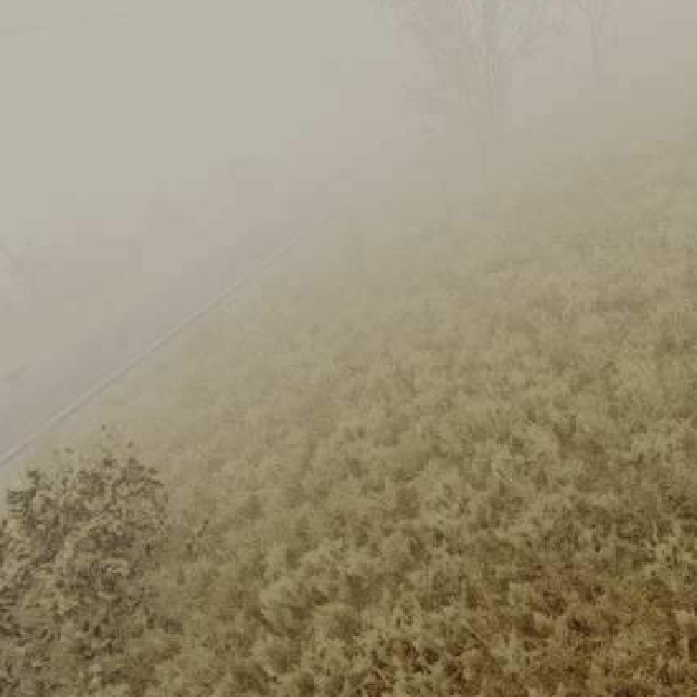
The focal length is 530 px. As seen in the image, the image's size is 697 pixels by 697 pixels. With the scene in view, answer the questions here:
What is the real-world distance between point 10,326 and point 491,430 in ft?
89.6

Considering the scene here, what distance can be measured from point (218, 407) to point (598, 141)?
1305 cm

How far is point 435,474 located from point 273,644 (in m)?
2.65

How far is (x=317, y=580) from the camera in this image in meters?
5.70

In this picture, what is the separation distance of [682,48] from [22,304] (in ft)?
100.0

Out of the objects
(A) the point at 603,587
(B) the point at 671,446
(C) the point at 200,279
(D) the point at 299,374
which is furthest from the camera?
(C) the point at 200,279

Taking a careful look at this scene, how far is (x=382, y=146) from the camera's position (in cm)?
3258

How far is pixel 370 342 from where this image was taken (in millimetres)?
10241

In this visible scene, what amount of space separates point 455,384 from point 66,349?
18615 millimetres

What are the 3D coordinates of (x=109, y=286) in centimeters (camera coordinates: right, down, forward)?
(-1240, -306, 3066)

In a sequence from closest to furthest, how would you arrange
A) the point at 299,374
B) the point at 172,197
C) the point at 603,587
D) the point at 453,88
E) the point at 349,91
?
the point at 603,587
the point at 299,374
the point at 453,88
the point at 349,91
the point at 172,197

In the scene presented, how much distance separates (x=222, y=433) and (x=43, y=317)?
73.8 feet

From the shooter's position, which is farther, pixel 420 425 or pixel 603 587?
pixel 420 425

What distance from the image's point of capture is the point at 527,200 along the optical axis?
12.6 m

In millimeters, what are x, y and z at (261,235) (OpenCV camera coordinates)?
(-3585, -4787, 24490)

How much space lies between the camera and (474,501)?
5.67 m

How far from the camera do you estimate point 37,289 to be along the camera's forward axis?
2761cm

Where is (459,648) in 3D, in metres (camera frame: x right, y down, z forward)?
(1.05, 2.83, 4.62)

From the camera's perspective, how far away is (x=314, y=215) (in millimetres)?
23577

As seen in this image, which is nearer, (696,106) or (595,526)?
(595,526)

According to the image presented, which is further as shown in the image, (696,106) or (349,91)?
(349,91)

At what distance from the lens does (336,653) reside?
4.89m

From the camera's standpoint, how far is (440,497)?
6.24 m
